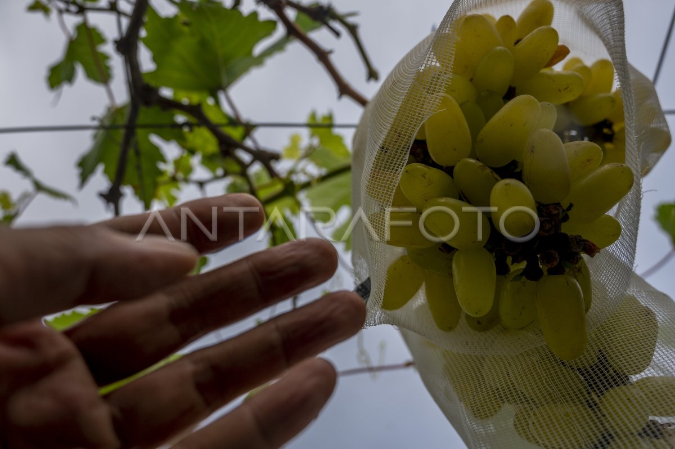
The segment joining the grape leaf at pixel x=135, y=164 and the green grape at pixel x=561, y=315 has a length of 31.8 cm.
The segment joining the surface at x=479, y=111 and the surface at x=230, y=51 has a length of 21.0 cm.
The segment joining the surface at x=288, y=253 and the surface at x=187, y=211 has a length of 5.1 cm.
